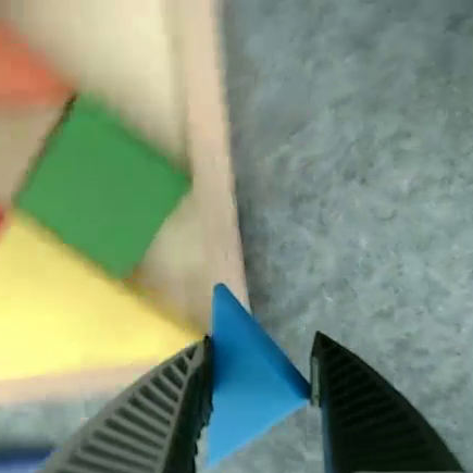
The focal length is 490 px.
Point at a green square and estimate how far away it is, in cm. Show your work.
Pixel: (101, 189)
Edge pixels: (64, 242), (138, 138)
Size in pixels = √((138 - 64)² + (242 - 138)²) = 128 px
True size ≈ 3.7 cm
Distance = focal length × true size / size in pixels = 490 × 3.7 / 128 = 14.2 cm
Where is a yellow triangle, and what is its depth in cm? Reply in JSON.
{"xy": [40, 312], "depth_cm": 15.0}
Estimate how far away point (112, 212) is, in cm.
13.6
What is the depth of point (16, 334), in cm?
15.3
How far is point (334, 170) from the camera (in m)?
0.142
